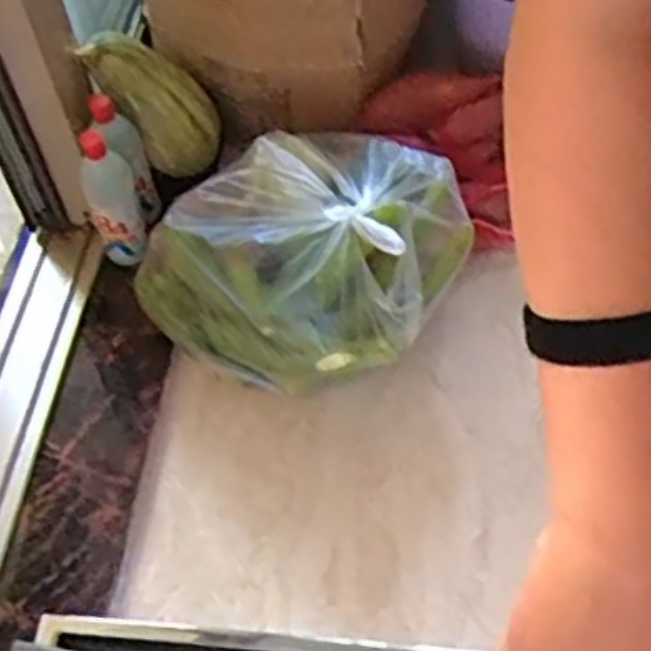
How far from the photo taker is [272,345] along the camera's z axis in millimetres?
1032

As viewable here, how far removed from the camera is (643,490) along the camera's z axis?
40.8 centimetres

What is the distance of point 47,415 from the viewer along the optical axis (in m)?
1.099

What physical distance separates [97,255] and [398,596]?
0.554m

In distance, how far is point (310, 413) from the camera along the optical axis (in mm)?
1087

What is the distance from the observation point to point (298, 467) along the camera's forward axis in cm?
105.6

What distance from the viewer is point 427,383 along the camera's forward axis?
3.612 feet

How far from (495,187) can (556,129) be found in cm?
81.6

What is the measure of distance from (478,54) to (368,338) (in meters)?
0.412

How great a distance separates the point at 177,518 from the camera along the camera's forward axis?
101.2 centimetres

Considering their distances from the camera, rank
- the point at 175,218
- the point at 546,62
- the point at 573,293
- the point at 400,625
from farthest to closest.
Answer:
the point at 175,218
the point at 400,625
the point at 573,293
the point at 546,62

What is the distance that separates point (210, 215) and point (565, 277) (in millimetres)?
712

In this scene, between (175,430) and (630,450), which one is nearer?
(630,450)

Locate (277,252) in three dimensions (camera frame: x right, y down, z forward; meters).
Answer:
(-0.050, -0.075, 0.993)

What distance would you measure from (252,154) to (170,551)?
43.1 cm

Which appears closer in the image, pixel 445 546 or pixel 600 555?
pixel 600 555

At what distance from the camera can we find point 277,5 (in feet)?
3.649

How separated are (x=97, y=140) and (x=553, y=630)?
0.808 meters

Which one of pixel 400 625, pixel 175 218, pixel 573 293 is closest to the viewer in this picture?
pixel 573 293

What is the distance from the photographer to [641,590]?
0.416 m

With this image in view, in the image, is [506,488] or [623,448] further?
[506,488]

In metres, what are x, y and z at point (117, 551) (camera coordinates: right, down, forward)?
(-0.214, 0.231, 1.011)

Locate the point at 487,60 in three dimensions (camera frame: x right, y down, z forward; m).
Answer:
(0.198, -0.325, 1.177)
